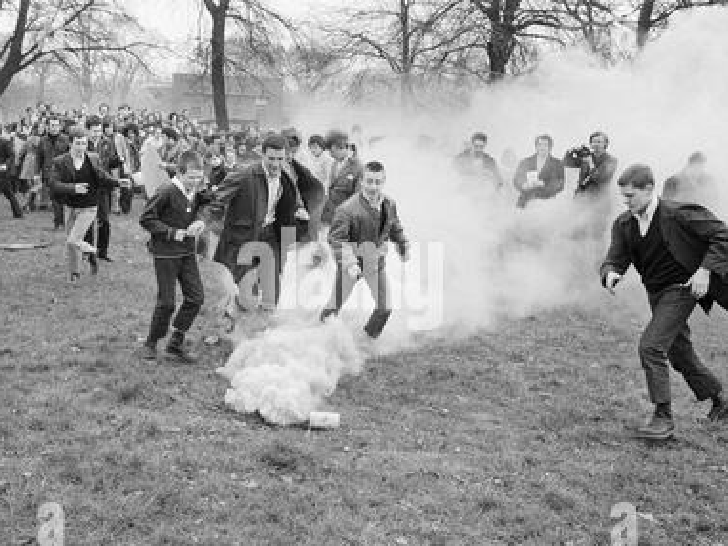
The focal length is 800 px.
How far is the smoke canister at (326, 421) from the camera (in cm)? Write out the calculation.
Edge pixels: (307, 420), (340, 421)
Physical span ≈ 24.4 cm
Apparent span = √((340 - 307)² + (421 - 420)²) = 33 px
Depth = focal length × physical span / apparent span = 800 × 24.4 / 33 = 591.5 cm
